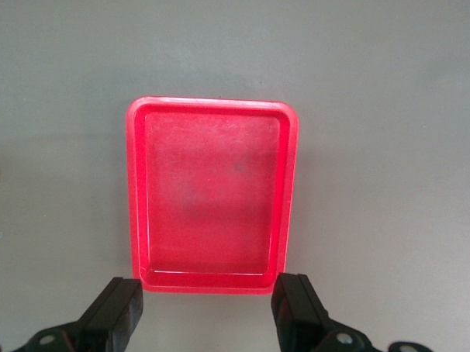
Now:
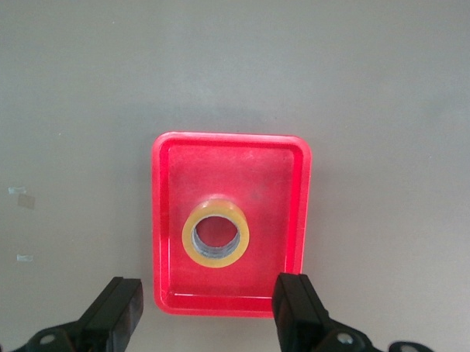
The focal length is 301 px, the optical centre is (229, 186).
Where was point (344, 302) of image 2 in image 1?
[331, 278]
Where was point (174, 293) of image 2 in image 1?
[154, 270]
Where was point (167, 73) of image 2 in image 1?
[142, 31]
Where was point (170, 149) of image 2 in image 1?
[146, 116]
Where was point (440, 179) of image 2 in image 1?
[434, 150]
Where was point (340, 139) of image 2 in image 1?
[330, 106]
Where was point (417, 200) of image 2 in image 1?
[409, 172]
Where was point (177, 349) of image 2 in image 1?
[159, 327]
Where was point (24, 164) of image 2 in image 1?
out of view
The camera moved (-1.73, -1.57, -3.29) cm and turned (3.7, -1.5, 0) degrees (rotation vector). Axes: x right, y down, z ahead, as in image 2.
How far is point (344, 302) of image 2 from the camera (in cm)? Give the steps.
Match in image 1: (331, 278)
Lens distortion: small
Corrected for the turn = (331, 278) rotated by (-3.7, 1.5, 0) degrees = (342, 301)
Shift in x = 342 - 344 = -2 px, too small to triangulate
Depth ≈ 58.2 cm
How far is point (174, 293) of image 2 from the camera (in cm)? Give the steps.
Match in image 1: (154, 270)
Lens distortion: small
Corrected for the turn = (154, 270) rotated by (-3.7, 1.5, 0) degrees = (161, 291)
Shift in x = 161 - 174 = -13 px
Pixels from centre = 161 - 229 = -68 px
Depth = (focal length * move right - pixels from centre * move ahead) / shift = (301 * (-1.73) - (-68) * (-3.29)) / (-13) = (-520.73 - 223.72) / (-13) = -744.45 / (-13) = 57.3 cm
